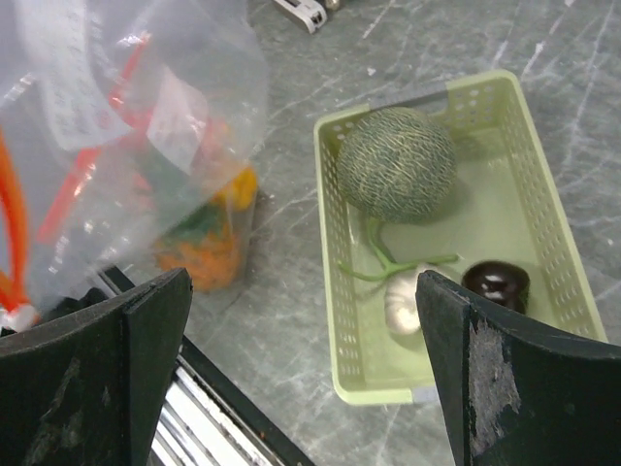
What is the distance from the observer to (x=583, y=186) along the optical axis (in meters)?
0.390

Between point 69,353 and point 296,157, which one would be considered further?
point 296,157

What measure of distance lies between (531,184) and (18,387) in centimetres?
39.8

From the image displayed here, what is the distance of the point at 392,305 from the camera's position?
15.18 inches

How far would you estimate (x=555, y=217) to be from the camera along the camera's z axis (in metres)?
0.316

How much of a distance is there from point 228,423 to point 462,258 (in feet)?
1.037

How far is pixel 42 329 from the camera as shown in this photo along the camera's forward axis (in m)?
0.087

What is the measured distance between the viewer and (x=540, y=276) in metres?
0.370

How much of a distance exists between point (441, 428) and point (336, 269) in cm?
18.0

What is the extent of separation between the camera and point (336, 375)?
325 millimetres

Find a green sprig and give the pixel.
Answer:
(388, 263)

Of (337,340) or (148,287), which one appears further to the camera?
(337,340)

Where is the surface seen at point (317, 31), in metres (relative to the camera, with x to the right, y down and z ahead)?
(0.000, -0.307, 0.586)

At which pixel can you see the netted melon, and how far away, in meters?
(396, 162), 0.336 meters

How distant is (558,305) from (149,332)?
1.164ft

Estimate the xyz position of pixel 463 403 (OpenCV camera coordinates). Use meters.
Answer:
(0.039, 0.047, 0.103)

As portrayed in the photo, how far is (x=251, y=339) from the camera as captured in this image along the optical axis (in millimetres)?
451

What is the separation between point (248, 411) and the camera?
427 millimetres

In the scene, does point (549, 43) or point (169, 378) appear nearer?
point (169, 378)

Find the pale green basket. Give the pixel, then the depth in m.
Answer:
(333,291), 0.358 m
